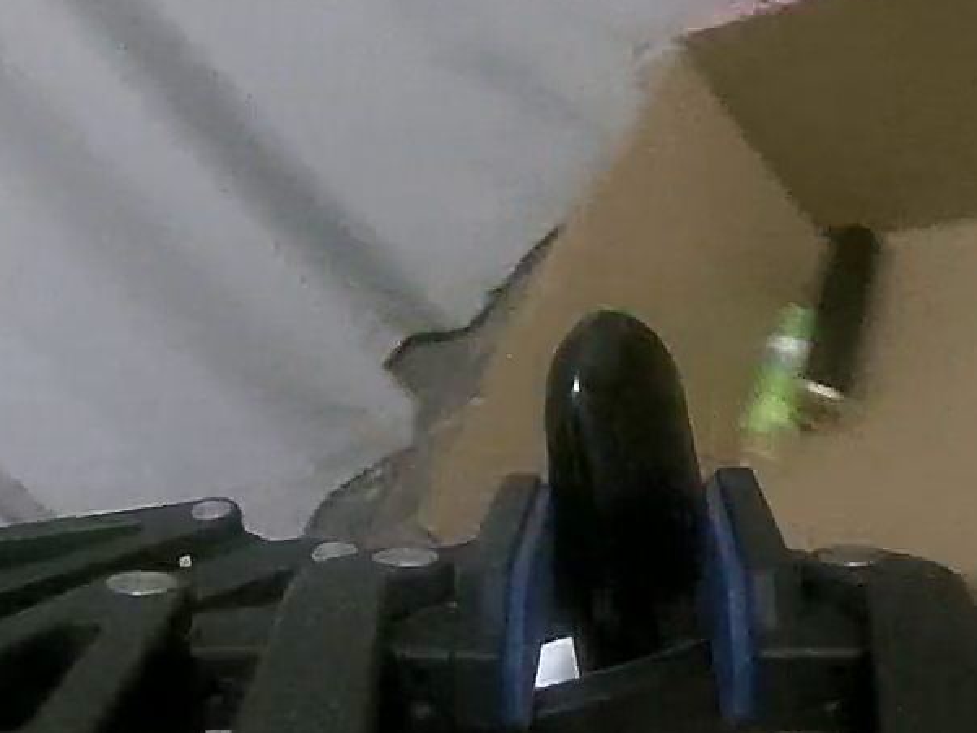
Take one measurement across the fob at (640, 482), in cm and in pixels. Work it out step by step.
True size ~ 1.7 cm
Edges: (551, 490), (702, 477)
Apparent size = sqrt((702 - 551)**2 + (490 - 477)**2) = 152 px
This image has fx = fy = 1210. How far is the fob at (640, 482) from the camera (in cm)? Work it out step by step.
Depth = focal length * true size / apparent size = 1210 * 1.7 / 152 = 13.5 cm
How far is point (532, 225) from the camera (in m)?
1.513
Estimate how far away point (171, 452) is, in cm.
118.9
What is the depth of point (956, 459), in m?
0.361
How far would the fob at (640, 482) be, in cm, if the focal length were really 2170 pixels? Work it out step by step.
Depth = focal length * true size / apparent size = 2170 * 1.7 / 152 = 24.3 cm
